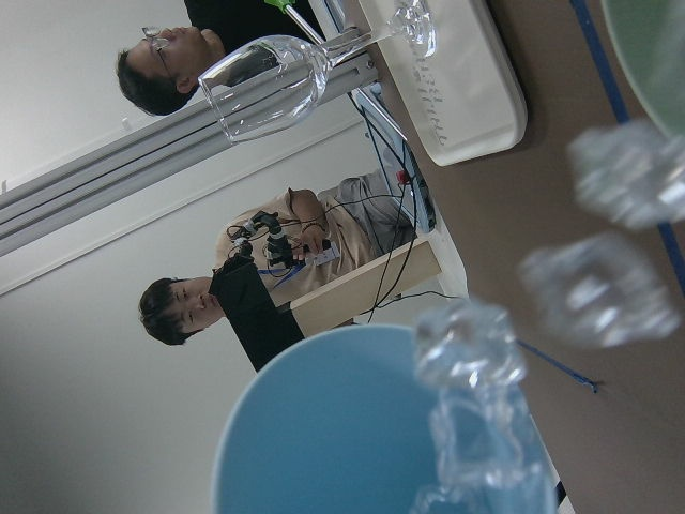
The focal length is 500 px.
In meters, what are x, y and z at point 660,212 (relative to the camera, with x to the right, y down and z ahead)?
(0.171, -0.025, 0.267)

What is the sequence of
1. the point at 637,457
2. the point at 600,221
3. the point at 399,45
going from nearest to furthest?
1. the point at 600,221
2. the point at 637,457
3. the point at 399,45

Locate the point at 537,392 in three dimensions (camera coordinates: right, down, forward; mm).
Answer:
(244, 166, 624)

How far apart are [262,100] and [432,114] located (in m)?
0.185

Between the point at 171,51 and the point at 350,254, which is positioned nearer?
the point at 171,51

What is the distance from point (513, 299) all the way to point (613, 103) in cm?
31.8

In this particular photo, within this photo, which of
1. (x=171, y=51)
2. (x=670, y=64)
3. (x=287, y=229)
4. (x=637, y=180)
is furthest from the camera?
(x=287, y=229)

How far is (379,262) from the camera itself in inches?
50.67

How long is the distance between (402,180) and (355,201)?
0.585m

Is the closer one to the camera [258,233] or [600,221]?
[600,221]

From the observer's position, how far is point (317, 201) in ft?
5.682

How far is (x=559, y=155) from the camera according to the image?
13.07 inches

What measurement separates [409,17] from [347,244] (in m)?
1.173

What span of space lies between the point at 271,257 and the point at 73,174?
871 millimetres

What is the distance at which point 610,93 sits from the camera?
26.1cm

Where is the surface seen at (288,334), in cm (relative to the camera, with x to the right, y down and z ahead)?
(-13.8, 18.9, 126.0)

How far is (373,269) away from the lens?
1267mm

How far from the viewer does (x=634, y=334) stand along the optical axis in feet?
1.147

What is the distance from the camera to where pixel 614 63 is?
248 millimetres

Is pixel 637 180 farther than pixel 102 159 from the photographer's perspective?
No

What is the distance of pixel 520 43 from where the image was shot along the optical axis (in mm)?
314

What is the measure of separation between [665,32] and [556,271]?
0.284 meters

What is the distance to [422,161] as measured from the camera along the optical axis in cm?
62.9
